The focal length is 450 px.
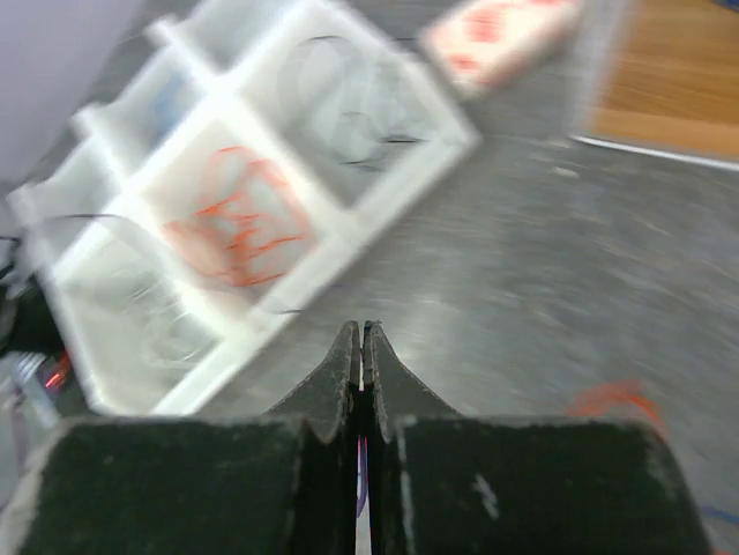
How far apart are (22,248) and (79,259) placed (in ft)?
0.816

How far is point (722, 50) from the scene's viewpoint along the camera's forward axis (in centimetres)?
30.1

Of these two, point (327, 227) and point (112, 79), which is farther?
point (112, 79)

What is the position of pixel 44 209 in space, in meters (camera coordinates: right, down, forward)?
(-0.347, -0.073, 0.480)

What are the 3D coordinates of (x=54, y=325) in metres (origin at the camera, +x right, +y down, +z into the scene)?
(-0.327, 0.049, 0.467)

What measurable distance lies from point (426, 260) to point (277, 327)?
13.2cm

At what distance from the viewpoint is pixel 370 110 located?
1.349ft

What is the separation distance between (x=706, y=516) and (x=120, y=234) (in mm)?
483

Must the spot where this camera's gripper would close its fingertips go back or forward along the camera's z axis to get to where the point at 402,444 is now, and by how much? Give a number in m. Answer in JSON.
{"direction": "back", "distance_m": 0.114}

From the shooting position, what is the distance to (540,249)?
330 millimetres

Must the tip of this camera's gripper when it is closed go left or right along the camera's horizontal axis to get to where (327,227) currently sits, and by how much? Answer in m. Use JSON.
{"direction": "left", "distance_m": 0.028}

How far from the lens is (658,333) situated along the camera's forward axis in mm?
289

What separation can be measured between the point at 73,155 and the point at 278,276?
0.308 metres

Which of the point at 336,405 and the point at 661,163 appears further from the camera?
the point at 661,163

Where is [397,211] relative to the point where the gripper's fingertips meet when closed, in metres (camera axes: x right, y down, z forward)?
(0.026, -0.070, 0.199)

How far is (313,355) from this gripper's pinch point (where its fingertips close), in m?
0.243

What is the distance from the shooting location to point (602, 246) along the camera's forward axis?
1.030 ft

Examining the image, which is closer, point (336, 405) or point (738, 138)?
point (336, 405)

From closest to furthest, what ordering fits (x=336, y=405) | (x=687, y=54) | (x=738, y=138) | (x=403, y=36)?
(x=336, y=405) → (x=738, y=138) → (x=687, y=54) → (x=403, y=36)

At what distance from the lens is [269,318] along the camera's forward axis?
36.3 cm

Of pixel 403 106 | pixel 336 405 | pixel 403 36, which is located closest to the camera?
pixel 336 405

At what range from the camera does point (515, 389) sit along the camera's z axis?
316mm

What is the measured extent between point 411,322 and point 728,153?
0.785 feet

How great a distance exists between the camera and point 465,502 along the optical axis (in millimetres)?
30

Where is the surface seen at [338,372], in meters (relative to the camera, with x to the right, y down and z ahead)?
(-0.006, 0.021, 0.100)

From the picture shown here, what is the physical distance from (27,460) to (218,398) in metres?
0.263

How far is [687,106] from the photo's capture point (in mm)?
301
